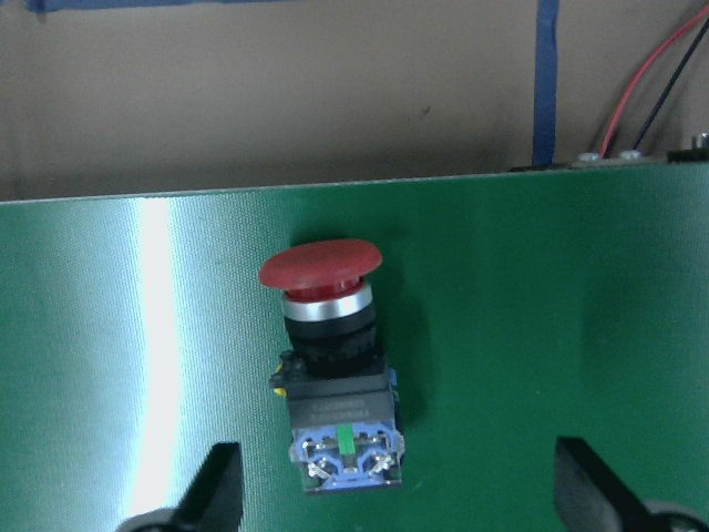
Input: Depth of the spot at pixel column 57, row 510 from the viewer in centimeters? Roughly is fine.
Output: Approx. 20 centimeters.
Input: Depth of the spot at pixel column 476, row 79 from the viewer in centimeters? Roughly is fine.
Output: Approx. 24 centimeters.
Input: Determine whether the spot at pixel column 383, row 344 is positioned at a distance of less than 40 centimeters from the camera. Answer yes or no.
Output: Yes.
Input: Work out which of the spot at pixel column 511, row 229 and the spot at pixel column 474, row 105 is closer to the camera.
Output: The spot at pixel column 511, row 229.
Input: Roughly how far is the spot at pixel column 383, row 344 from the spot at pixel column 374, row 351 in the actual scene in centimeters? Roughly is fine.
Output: Approx. 2 centimeters.
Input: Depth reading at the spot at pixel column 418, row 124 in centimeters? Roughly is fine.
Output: Approx. 24 centimeters.
